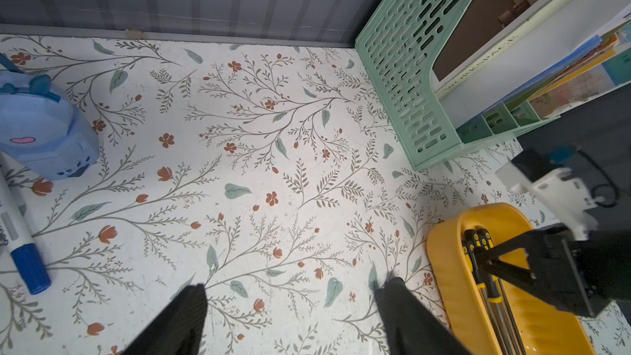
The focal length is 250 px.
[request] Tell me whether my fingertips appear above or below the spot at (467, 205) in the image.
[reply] Below
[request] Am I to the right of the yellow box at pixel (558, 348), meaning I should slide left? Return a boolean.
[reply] False
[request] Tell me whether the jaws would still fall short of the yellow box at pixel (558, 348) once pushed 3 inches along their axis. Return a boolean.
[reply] True
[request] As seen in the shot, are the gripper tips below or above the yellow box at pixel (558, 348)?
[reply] Above
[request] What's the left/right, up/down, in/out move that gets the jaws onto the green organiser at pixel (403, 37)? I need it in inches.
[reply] Right 6.8 inches, up 2.6 inches and forward 13.9 inches
